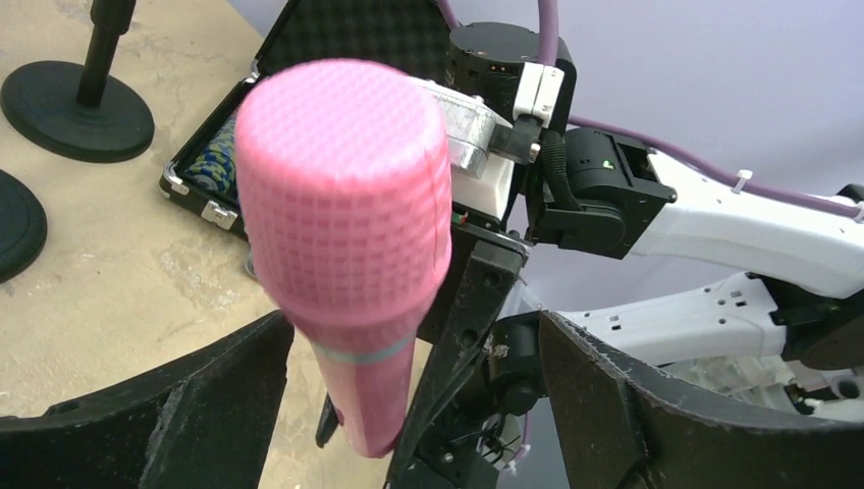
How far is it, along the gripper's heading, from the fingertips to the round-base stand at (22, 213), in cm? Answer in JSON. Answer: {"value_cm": 15.4}
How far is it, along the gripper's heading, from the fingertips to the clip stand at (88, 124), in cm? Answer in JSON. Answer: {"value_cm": 26.2}
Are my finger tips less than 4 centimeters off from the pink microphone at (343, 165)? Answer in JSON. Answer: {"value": false}
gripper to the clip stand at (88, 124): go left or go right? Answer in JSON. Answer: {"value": "left"}
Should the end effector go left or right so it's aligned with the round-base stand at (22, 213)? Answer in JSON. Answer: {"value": "left"}
